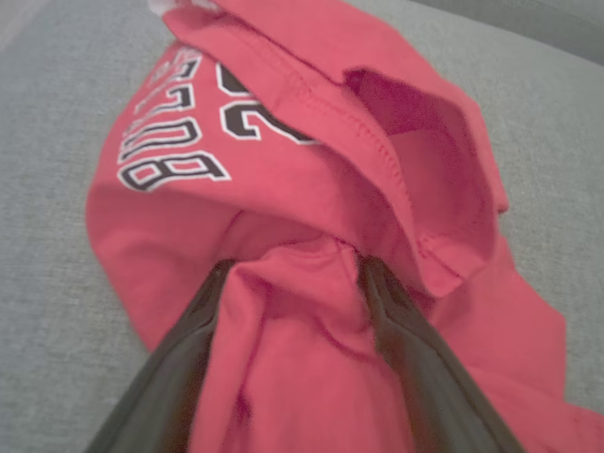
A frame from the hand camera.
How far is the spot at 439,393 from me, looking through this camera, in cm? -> That's 6.0 centimeters.
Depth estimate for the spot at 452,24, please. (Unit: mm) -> I'd say 195 millimeters.
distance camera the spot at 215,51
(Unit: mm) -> I'd estimate 95 millimeters.
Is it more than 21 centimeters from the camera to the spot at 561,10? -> Yes
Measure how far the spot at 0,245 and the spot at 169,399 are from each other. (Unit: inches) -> My estimate is 3.6 inches.
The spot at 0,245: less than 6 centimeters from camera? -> No
